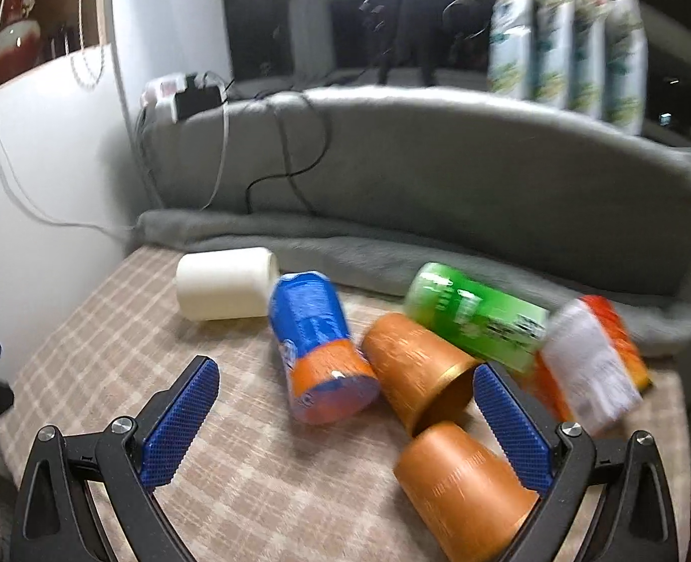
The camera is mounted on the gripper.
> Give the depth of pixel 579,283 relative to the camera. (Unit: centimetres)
Roughly 28 centimetres from the viewpoint.
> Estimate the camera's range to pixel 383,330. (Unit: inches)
I'd say 9 inches.
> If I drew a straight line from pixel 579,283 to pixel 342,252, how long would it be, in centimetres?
Around 28 centimetres, point to point.
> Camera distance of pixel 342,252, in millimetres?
That's 334 millimetres.
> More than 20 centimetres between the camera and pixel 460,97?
Yes
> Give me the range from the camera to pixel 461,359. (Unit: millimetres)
I'd estimate 184 millimetres.
